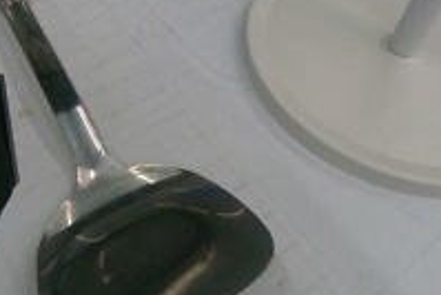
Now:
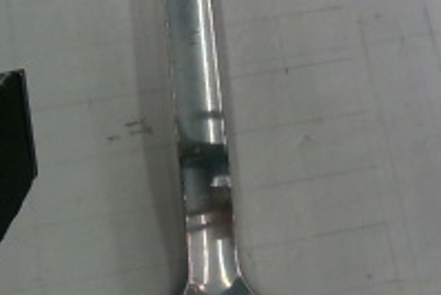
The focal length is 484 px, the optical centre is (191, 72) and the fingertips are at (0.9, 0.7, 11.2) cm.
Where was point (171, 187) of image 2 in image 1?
[53, 132]
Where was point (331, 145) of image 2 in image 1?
[137, 87]
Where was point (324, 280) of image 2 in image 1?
[161, 145]
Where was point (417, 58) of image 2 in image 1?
[167, 41]
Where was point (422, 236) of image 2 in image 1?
[205, 110]
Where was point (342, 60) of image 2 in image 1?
[128, 53]
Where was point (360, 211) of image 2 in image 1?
[166, 110]
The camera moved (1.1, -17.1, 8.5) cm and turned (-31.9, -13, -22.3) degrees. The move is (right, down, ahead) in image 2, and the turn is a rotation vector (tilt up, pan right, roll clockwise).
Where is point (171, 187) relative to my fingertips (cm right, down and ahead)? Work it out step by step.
In image 1: (53, 132)
Lens distortion: small
Corrected for the turn = (53, 132) rotated by (31.9, 13, 22.3) degrees = (200, -185)
Parallax in y = -185 - 187 = -372 px
Pixels from centre = -185 - 72 = -257 px
Depth = (focal length × move down - pixels from centre × move ahead) / parallax = (484 × (-17.1) - (-257) × 8.5) / (-372) = (-8276.4 - (-2184.5)) / (-372) = -6091.9 / (-372) = 16.4 cm
Right of the camera = (x - centre x) × depth / focal length = (171 - 191) × 16.4 / 484 = -0.7 cm
Down from the camera = (y - centre y) × depth / focal length = (187 - 72) × 16.4 / 484 = 3.9 cm
Offset = (right, down, depth) - fingertips = (-0.7, 3.9, 16.4) - (0.9, 0.7, 11.2) = (-1.6, 3.2, 5.2) cm
Is that point where the fingertips would close? no
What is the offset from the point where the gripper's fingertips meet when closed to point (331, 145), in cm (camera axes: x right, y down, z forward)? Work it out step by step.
In image 1: (137, 87)
Lens distortion: small
Corrected for the turn = (137, 87) rotated by (31.9, 13, 22.3) degrees = (305, -205)
Parallax in y = -205 - 145 = -350 px
Pixels from centre = -205 - 72 = -277 px
Depth = (focal length × move down - pixels from centre × move ahead) / parallax = (484 × (-17.1) - (-277) × 8.5) / (-350) = (-8276.4 - (-2354.5)) / (-350) = -5921.9 / (-350) = 16.9 cm
Right of the camera = (x - centre x) × depth / focal length = (331 - 191) × 16.9 / 484 = 4.9 cm
Down from the camera = (y - centre y) × depth / focal length = (145 - 72) × 16.9 / 484 = 2.5 cm
Offset = (right, down, depth) - fingertips = (4.9, 2.5, 16.9) - (0.9, 0.7, 11.2) = (4.0, 1.8, 5.7) cm
Is that point where the fingertips would close? no
